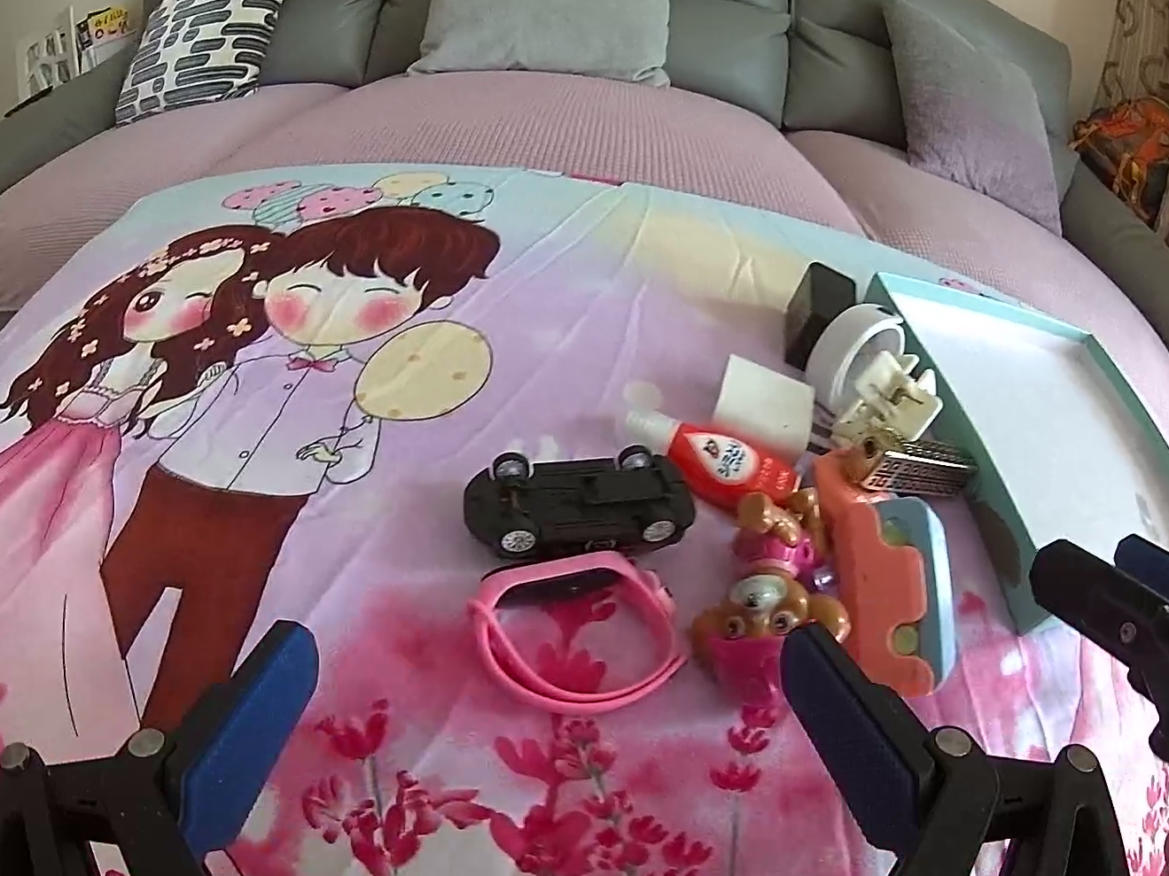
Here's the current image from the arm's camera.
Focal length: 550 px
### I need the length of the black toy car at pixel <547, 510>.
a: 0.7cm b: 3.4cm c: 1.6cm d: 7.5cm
d

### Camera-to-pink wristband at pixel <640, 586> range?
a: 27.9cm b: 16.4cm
b

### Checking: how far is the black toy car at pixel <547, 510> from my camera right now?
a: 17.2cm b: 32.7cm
a

